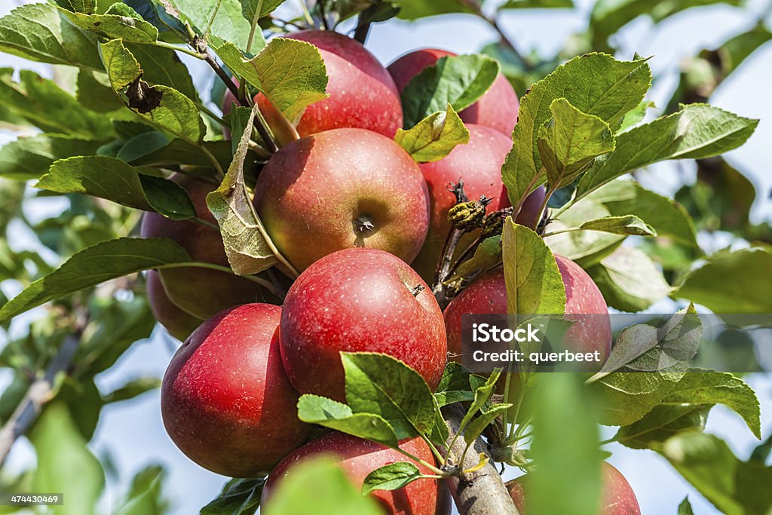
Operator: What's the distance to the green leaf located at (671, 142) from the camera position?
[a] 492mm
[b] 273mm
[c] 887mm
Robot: a
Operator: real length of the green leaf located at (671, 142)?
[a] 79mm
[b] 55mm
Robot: a
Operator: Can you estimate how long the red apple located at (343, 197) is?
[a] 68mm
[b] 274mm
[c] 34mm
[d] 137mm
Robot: a
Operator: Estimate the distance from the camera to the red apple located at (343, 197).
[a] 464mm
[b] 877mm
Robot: a
